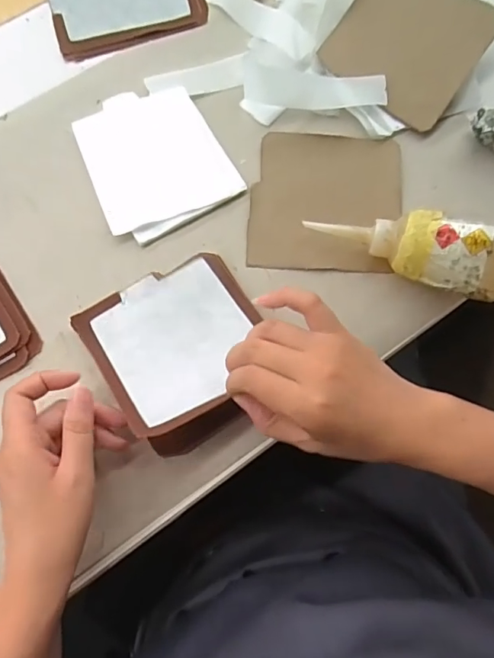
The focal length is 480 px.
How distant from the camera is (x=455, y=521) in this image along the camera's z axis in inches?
19.81

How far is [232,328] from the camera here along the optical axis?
0.380 meters

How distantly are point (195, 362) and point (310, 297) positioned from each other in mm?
108

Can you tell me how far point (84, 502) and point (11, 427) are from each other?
6.7cm

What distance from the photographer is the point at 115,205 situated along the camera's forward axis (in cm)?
40.6

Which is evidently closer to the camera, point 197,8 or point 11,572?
point 11,572

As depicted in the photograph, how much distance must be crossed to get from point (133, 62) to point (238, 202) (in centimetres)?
16.4

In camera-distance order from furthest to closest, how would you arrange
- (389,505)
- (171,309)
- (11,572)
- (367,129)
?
(389,505) → (367,129) → (171,309) → (11,572)

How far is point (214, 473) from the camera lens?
0.379m

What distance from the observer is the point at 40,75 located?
0.429 meters

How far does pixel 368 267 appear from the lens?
411mm

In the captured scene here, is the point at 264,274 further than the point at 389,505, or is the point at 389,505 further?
the point at 389,505

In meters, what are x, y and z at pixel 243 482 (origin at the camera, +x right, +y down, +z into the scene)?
(-0.003, 0.149, 0.470)

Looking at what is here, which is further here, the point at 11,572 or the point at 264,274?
the point at 264,274

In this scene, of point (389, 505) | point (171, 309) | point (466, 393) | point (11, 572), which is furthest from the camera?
point (466, 393)

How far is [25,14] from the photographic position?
0.437 metres

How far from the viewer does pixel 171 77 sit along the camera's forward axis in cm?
43.1

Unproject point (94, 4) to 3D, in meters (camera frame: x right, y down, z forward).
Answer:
(-0.141, -0.301, 0.442)

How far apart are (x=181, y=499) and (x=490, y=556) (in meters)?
0.351

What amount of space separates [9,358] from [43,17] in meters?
0.315

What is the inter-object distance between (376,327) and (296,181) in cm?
14.5

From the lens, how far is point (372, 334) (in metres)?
0.415

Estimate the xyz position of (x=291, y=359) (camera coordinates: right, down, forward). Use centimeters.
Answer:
(2.8, 1.9, 29.8)
